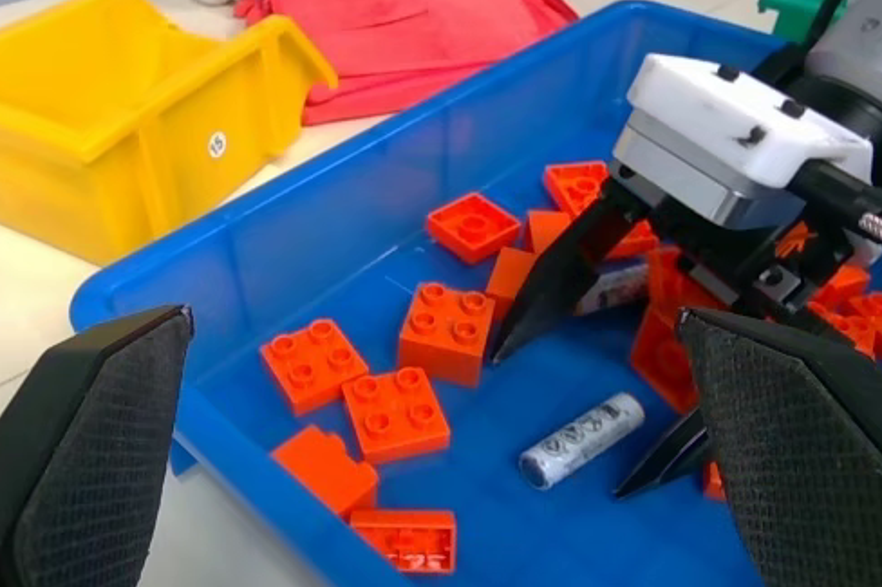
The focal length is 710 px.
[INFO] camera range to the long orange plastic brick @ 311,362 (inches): 10
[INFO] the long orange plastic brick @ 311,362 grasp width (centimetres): 3
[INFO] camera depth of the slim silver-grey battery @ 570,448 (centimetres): 23
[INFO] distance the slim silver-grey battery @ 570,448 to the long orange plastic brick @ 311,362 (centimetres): 9
